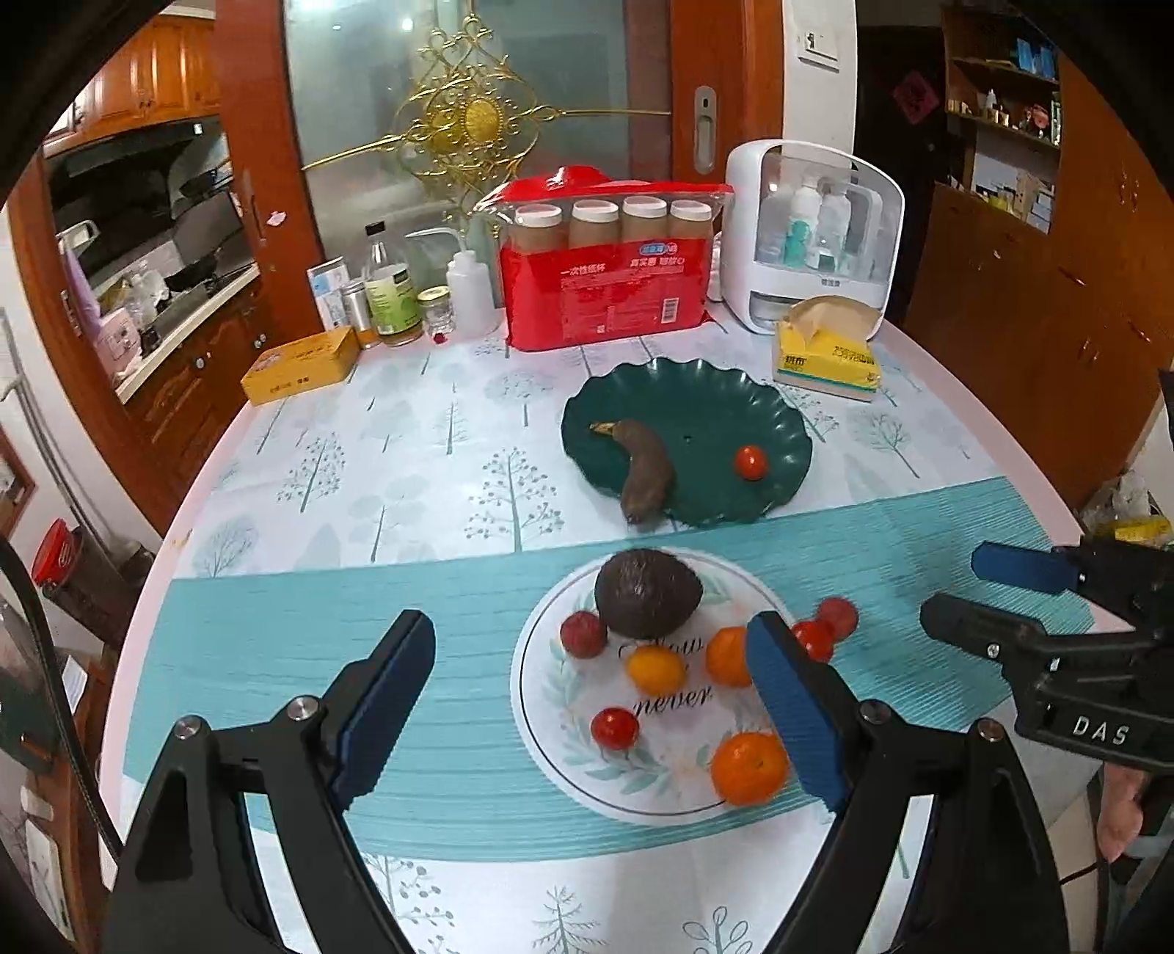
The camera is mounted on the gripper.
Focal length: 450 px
Could you estimate the x, y, z coordinates of the red package relative to the camera? I'd like them in mm, and the axes are x right, y down, z forward.
42, -263, 529

Roughly where is the dark avocado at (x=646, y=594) relative to the camera, in mm? Use x right, y down, z forward for the axes and give x, y, z.
37, 59, 267

